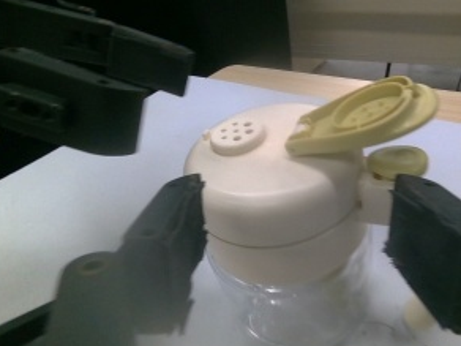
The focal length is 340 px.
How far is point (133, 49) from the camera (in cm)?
16.2
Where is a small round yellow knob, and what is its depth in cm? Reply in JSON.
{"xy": [390, 160], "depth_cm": 12.3}
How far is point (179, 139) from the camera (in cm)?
40.2
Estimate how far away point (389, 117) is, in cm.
10.7
